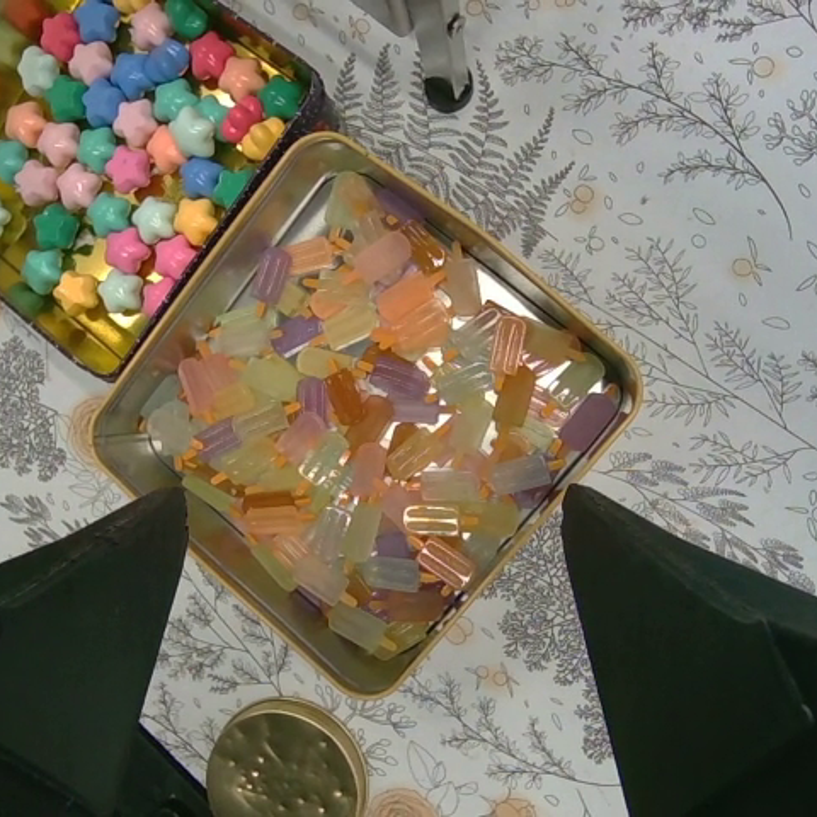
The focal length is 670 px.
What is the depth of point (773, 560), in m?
0.300
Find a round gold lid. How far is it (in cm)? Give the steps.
Pixel: (283, 758)
Opposite edges: (210, 757), (361, 757)
Size in pixels = 361 − 210 = 151 px
Actual size ≈ 8.0 cm
Distance from the camera = focal length × actual size / size in pixels = 670 × 8.0 / 151 = 35.5 cm
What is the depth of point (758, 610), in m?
0.080
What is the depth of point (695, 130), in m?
0.303
